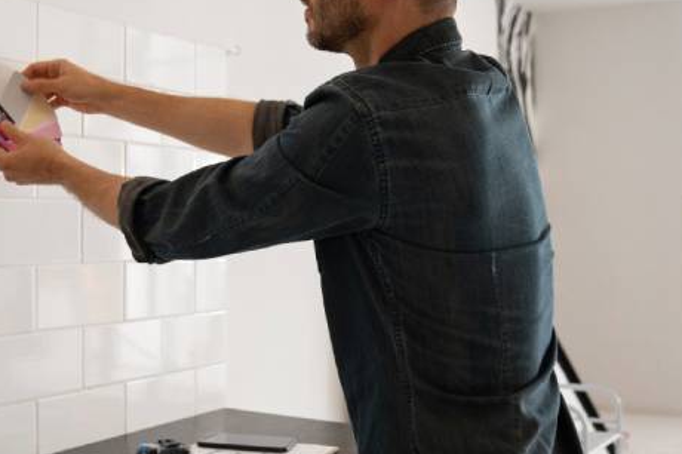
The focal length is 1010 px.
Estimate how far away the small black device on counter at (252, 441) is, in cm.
168.8
